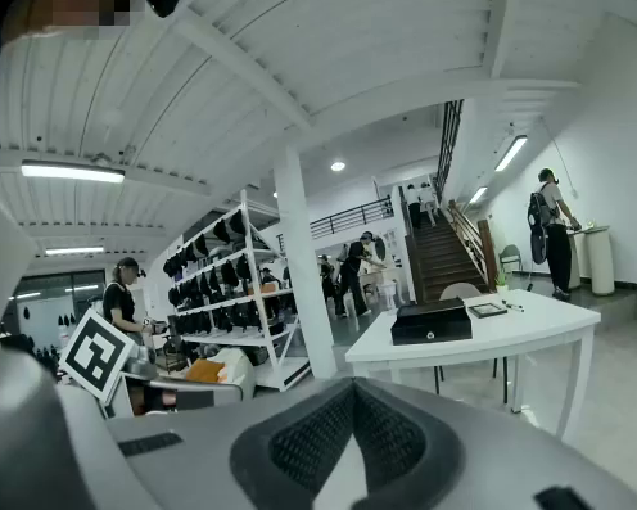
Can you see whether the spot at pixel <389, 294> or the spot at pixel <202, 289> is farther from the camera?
the spot at pixel <202, 289>
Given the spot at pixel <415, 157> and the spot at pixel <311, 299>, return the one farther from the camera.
the spot at pixel <415, 157>
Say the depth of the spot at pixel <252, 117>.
2.05 m
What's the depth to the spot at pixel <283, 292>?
2.05 m
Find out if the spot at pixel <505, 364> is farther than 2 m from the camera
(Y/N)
N
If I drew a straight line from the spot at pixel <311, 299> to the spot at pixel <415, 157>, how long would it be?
7.07 m
